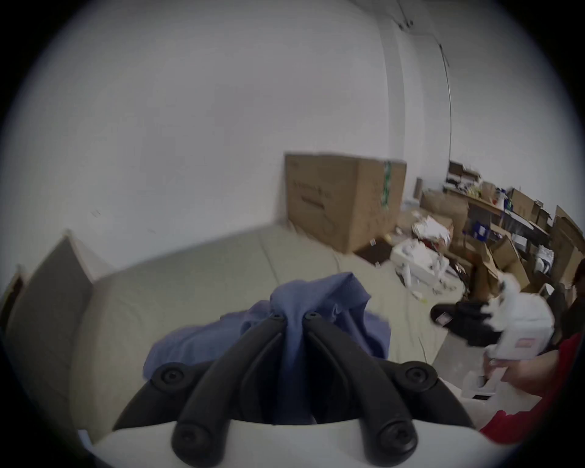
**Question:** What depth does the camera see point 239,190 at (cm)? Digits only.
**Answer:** 101.6

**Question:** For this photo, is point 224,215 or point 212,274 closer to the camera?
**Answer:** point 212,274

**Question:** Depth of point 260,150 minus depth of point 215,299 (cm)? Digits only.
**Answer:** 38.9

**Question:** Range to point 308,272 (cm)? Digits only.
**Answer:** 74.6

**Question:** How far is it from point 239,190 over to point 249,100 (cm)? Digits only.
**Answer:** 56.7

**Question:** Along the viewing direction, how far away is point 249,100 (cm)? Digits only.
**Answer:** 80.2

